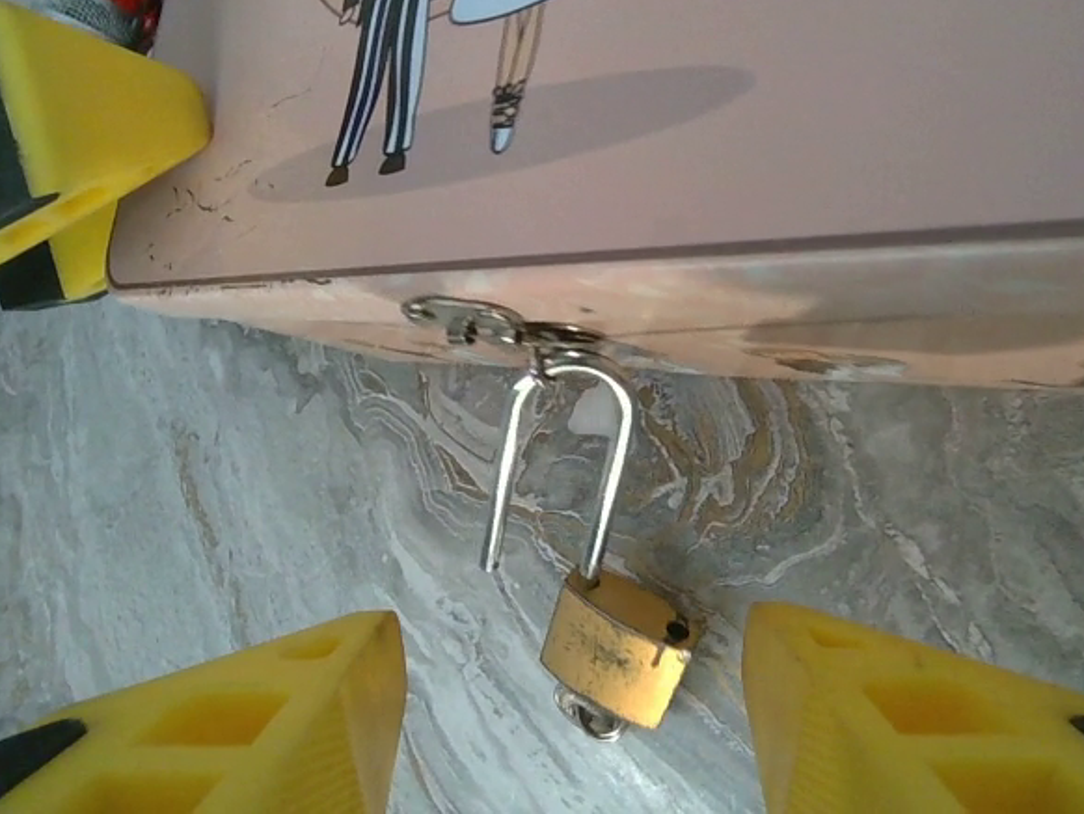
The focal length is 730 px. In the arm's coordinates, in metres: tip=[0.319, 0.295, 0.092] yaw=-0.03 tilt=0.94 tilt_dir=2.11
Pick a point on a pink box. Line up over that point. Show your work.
Pink box: pixel (714, 108)
Where the gripper would land: (787, 621)
Offset right in the picture ≈ 0.032 m (measured parallel to the ground, though from here the point appears left of the landing spot)
Offset up in the picture ≈ 0.057 m
Picture right, in the arm's axes = (cos(yaw), sin(yaw)) = (cos(-0.03), sin(-0.03)) = (1.000, -0.030)
Picture up, in the arm's axes = (-sin(yaw), cos(yaw)) = (0.030, 1.000)
Move = offset right × picture right + offset up × picture up = 0.032 × (1.000, -0.030) + 0.057 × (0.030, 1.000) = (0.034, 0.056) m
Target = tip + move = (0.319, 0.295) + (0.034, 0.056) = (0.353, 0.351) m
Distance to move = √(0.034² + 0.056²) = 0.066 m
Lined up to begin with (within 0.02 m)? 0.066 ≥ 0.02, so no
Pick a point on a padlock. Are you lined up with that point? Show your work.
Padlock: pixel (613, 645)
Where the gripper would land: (787, 621)
Offset right in the picture ≈ -0.029 m
Offset up in the picture ≈ -0.004 m
Picture right, in the arm's axes = (cos(yaw), sin(yaw)) = (cos(-0.03), sin(-0.03)) = (1.000, -0.030)
Picture up, in the arm's axes = (-sin(yaw), cos(yaw)) = (0.030, 1.000)
Move = offset right × picture right + offset up × picture up = -0.029 × (1.000, -0.030) + (-0.004) × (0.030, 1.000) = (-0.029, -0.003) m
Target = tip + move = (0.319, 0.295) + (-0.029, -0.003) = (0.290, 0.292) m
Distance to move = √((-0.029)² + (-0.003)²) = 0.029 m
Lined up (within 0.02 m)? 0.029 ≥ 0.02, so no
